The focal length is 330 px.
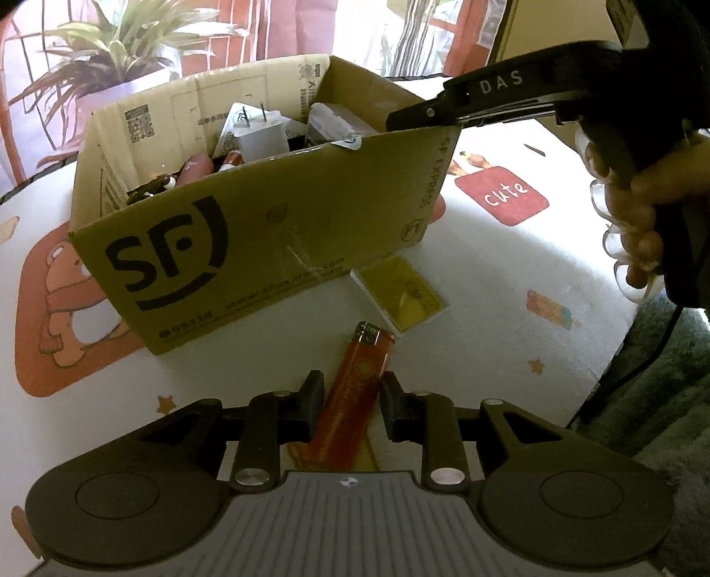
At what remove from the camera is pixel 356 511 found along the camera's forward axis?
5.0cm

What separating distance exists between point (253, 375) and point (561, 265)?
264 millimetres

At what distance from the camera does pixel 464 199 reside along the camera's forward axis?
11.36 inches

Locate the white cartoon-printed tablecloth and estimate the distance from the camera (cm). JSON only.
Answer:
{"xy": [488, 311], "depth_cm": 21.5}

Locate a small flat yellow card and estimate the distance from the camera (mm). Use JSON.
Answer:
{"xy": [399, 293], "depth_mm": 216}

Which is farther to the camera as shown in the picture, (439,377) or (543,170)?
(543,170)

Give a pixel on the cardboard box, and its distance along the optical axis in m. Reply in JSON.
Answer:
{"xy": [266, 235], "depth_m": 0.151}

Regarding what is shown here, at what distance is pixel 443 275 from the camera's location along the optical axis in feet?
0.752

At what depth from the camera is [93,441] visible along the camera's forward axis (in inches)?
5.28

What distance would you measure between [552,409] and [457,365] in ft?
0.241

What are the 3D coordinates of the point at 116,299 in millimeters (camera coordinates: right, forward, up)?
(-104, 122, 0)

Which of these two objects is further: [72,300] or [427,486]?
[72,300]

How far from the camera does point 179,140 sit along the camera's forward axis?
213 mm

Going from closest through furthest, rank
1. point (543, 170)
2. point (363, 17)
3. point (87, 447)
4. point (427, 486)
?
1. point (427, 486)
2. point (87, 447)
3. point (543, 170)
4. point (363, 17)

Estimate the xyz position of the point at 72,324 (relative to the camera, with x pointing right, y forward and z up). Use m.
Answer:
(-0.195, 0.173, -0.017)

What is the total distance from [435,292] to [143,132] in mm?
245

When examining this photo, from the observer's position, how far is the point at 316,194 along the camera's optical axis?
0.488 ft

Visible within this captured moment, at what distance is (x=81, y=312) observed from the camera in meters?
0.180

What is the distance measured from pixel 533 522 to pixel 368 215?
167 millimetres

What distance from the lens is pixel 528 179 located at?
1.098 feet
